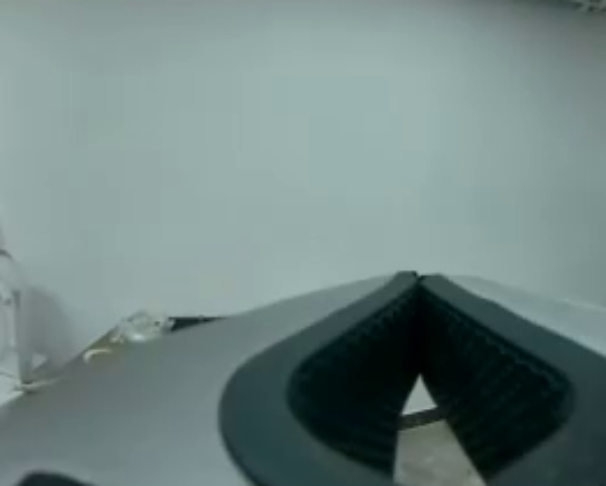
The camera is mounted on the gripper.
Prompt: Please verify whether the lens is less than 2 m from point (130,70).
Response: yes

Prompt: Tell me how far into the scene point (493,202) sits, measured from the camera. A rough figure will do. Answer in a sentence.
Response: From the viewpoint of this photo, point (493,202) is 1.7 m away.

Prompt: Is point (419,410) nearer the camera than point (433,84), or is it the reverse? Answer in a sentence.
Response: From the camera's viewpoint, the closer of point (419,410) and point (433,84) is point (433,84).

Prompt: Is the camera more than 2.4 m away from point (137,10)?
Response: no

